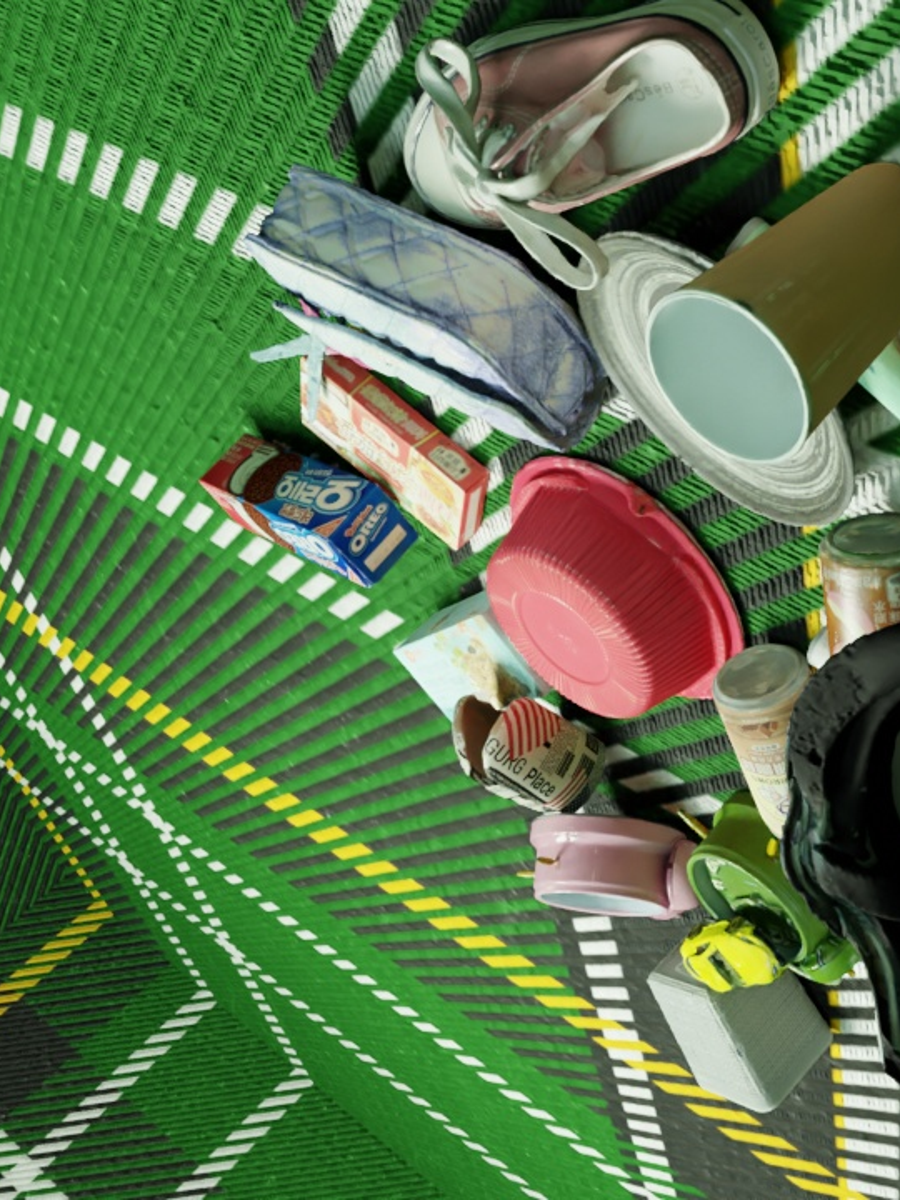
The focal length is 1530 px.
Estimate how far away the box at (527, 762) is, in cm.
108.9
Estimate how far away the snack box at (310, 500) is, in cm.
112.9
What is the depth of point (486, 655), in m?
1.091
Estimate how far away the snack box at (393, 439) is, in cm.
103.9
